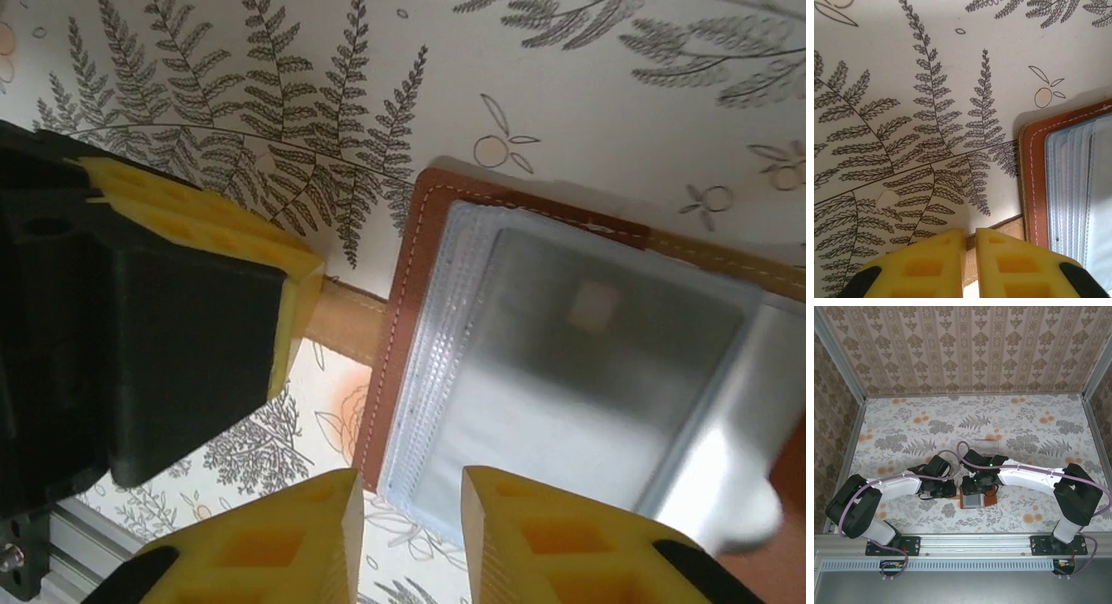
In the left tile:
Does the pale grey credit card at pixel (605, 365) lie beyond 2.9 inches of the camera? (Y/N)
Y
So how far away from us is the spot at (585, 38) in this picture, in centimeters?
around 10.9 centimeters
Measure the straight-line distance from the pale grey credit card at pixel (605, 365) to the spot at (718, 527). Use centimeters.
around 5.1 centimeters
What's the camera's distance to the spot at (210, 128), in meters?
around 0.152 meters
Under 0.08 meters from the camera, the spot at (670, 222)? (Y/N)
N
